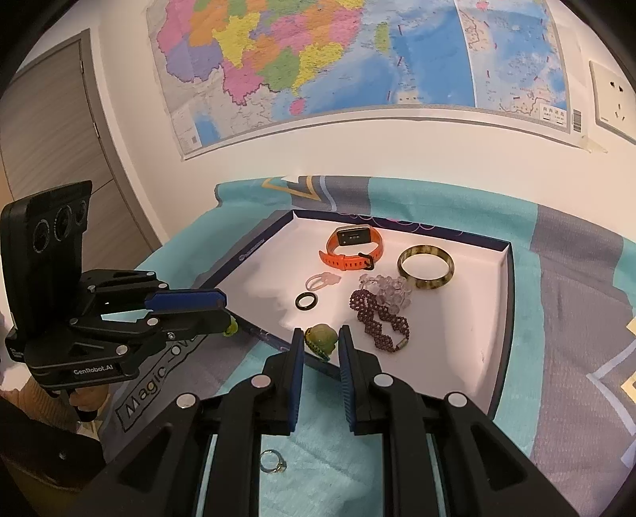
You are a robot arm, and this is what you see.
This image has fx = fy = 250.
**the point at column 343, row 484 vs the point at column 318, row 107, which is further away
Format: JSON**
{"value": "point at column 318, row 107"}

**Along the viewing direction, how far away is the point at column 142, row 306, in centimeters? Format: JSON**
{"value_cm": 14.9}

**What's the depth to the point at column 237, row 264, in centimeters? Format: JSON**
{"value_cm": 29.5}

**So how far away from us is the point at column 357, row 465 in this picture, in centimeters? Format: JSON**
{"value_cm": 12.4}

**Estimate depth: the point at column 403, row 234. Use centimeters. Format: JSON**
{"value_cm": 27.4}

**Could you estimate how far the point at column 318, row 185 is from the camera, in centimeters? Format: JSON**
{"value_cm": 40.5}

**How far apart are the point at column 343, row 484 and the point at column 318, row 185 in real space, point to point, in centimeters? Format: JSON**
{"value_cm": 41.3}

**Tell me the distance between the point at column 357, row 465 and the point at column 318, row 107. Use centimeters. Format: JSON**
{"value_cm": 44.2}

